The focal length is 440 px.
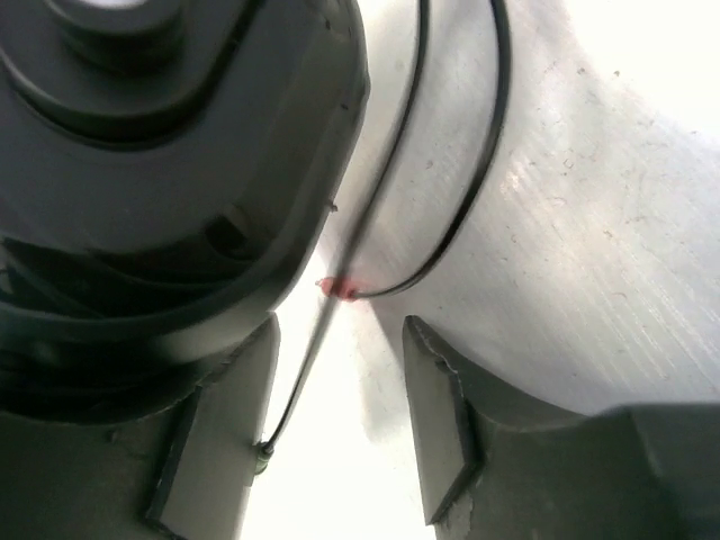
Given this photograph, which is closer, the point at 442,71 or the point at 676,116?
the point at 676,116

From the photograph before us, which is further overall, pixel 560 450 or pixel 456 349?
pixel 456 349

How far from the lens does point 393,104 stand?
6.37 inches

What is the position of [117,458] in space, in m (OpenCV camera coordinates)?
(-0.036, 0.027, 0.064)

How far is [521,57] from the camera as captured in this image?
0.120 metres

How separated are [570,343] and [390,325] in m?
0.067

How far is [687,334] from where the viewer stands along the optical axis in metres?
0.089

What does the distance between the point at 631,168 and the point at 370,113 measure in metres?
0.102

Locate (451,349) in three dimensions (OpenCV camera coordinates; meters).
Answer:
(0.024, 0.019, 0.117)

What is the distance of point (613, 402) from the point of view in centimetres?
10.0

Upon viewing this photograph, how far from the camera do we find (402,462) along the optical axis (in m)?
0.156

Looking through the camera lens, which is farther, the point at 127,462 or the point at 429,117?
the point at 429,117

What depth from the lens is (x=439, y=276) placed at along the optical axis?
5.63 inches

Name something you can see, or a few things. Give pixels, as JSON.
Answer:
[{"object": "cord", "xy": [339, 288]}, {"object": "round earcup", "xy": [170, 147]}]

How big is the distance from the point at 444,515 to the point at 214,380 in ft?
0.245

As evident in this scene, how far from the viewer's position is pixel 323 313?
0.199m

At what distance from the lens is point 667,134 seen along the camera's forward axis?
9.2cm

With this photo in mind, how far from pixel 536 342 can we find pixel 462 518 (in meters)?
0.047
